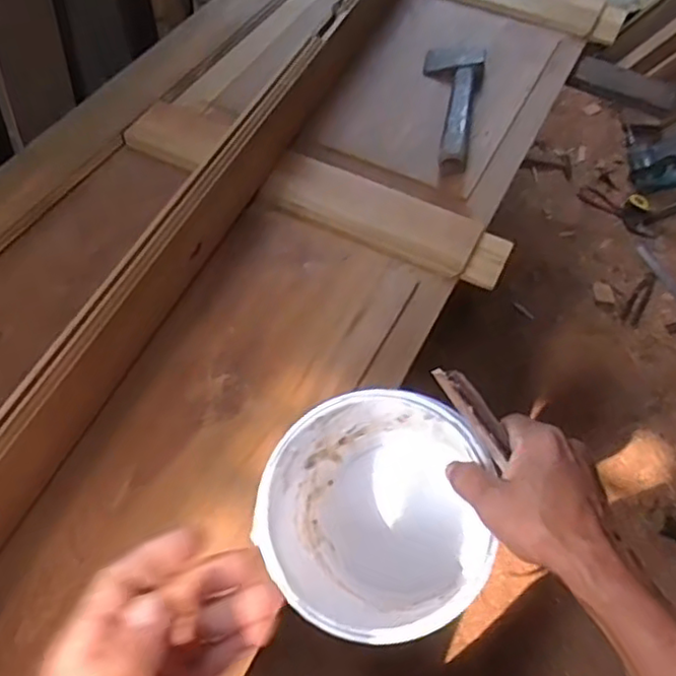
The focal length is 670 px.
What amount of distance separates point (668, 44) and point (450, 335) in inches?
38.30

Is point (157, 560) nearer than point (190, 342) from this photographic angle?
Yes

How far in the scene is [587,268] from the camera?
5.814 feet

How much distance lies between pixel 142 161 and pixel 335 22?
389mm

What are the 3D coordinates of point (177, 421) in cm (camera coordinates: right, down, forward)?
(-18.9, 9.8, 78.8)

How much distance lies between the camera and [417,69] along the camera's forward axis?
119.4 cm

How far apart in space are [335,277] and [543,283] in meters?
1.014

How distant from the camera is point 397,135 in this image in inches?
43.06

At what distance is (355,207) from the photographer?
103.0 cm

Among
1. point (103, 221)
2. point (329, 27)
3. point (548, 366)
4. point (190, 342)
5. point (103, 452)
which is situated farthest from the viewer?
point (548, 366)

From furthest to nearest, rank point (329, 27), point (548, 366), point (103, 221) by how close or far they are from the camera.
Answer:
point (548, 366) > point (329, 27) > point (103, 221)

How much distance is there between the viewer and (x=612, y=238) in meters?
1.837

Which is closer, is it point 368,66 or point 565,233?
point 368,66

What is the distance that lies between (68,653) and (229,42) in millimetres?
1148

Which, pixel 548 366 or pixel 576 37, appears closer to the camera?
pixel 576 37

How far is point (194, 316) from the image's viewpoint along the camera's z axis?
2.854 ft

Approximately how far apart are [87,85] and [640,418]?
1.370 m

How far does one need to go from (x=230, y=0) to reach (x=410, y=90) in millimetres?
466

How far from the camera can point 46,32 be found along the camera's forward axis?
3.829 ft

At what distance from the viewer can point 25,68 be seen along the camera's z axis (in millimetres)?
1189

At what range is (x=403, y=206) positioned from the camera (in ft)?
3.381

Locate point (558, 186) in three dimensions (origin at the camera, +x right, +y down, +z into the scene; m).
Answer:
(0.629, -0.432, 1.927)

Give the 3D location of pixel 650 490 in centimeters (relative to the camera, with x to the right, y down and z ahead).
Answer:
(66.5, 32.6, 143.9)
